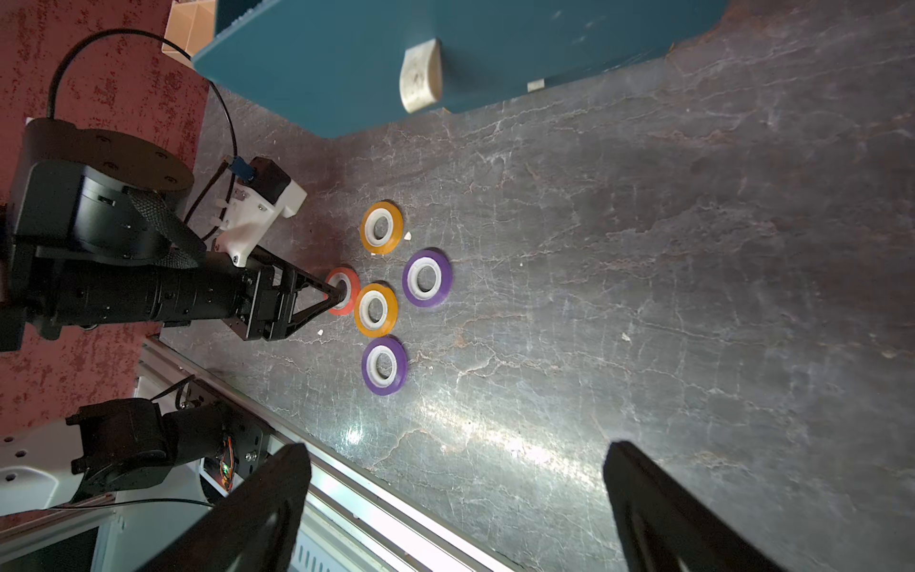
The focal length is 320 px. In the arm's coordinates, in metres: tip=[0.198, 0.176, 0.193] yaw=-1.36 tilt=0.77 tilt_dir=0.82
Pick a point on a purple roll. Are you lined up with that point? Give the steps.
Purple roll: at (427, 259)
Where the gripper would land if it went straight down: (565, 381)
Offset right in the picture ≈ -0.126 m
Offset up in the picture ≈ 0.102 m
Picture right, in the arm's axes = (cos(yaw), sin(yaw)) = (cos(-1.36), sin(-1.36)) = (0.209, -0.978)
Picture up, in the arm's axes = (-sin(yaw), cos(yaw)) = (0.978, 0.209)
Move = offset right * picture right + offset up * picture up = -0.126 * (0.209, -0.978) + 0.102 * (0.978, 0.209) = (0.073, 0.145) m
Target = tip + move = (0.198, 0.176) + (0.073, 0.145) = (0.271, 0.321) m
Distance to move = sqrt(0.073^2 + 0.145^2) = 0.162 m
Lined up (within 0.02 m)? 0.162 >= 0.02, so no
